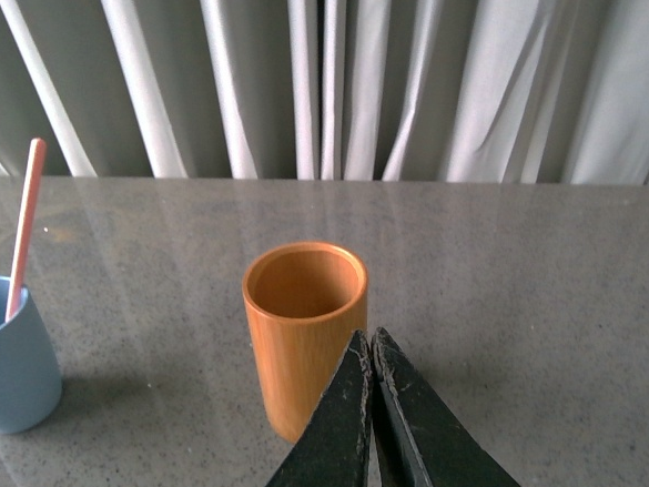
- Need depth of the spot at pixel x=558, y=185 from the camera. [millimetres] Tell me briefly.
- From the lens, the spot at pixel x=558, y=185 is about 641 millimetres away.
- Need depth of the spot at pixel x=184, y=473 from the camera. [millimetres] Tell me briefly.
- From the lens, the spot at pixel x=184, y=473 is about 309 millimetres away.
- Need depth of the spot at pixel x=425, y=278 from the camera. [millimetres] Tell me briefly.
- From the lens, the spot at pixel x=425, y=278 is about 476 millimetres away.
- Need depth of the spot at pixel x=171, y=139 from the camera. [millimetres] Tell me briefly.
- From the lens, the spot at pixel x=171, y=139 is about 654 millimetres away.
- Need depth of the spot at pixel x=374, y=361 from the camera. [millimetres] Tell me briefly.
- From the lens, the spot at pixel x=374, y=361 is about 87 millimetres away.
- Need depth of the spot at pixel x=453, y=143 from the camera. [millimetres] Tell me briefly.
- From the lens, the spot at pixel x=453, y=143 is about 640 millimetres away.
